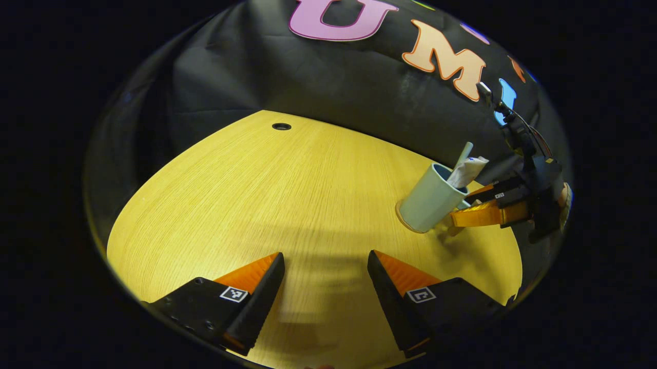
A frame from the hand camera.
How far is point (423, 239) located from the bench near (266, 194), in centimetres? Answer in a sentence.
distance from point (423, 239) to the bench near (266, 194) is roughly 27.1 cm

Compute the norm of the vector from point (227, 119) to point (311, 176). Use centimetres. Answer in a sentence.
Point (227, 119) and point (311, 176) sit about 47.8 cm from each other.

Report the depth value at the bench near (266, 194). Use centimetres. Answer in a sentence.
From the viewpoint of this photo, the bench near (266, 194) is 23.2 cm away.

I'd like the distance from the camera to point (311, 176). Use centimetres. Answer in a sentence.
Seen from the camera, point (311, 176) lies at a depth of 29.1 cm.

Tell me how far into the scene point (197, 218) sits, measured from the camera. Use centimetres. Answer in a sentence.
The distance from the camera to point (197, 218) is 16.3 cm.

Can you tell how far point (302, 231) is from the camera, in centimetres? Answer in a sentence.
Along the camera's viewing axis, point (302, 231) is 20.1 cm out.

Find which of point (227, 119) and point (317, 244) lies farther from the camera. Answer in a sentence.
Out of point (227, 119) and point (317, 244), the one further from the camera is point (227, 119).

